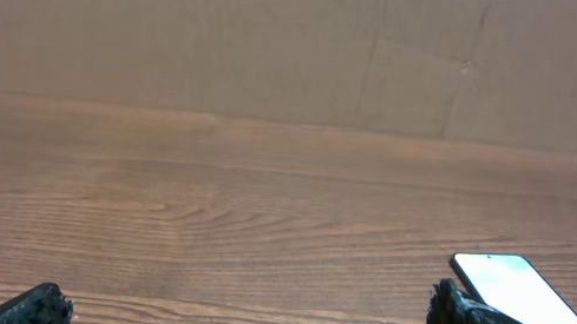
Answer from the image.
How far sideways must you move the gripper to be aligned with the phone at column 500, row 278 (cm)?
22.4 right
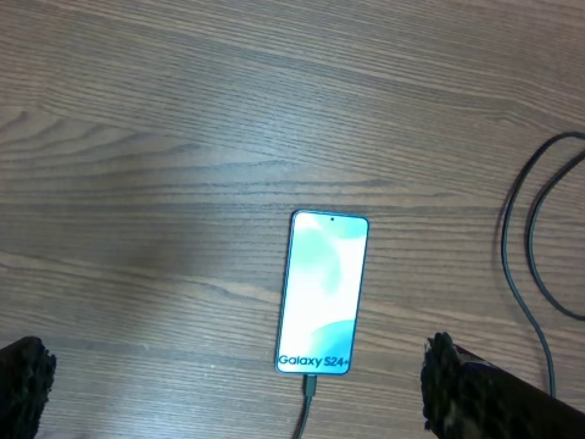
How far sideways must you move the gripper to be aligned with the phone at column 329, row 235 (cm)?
8.2 right
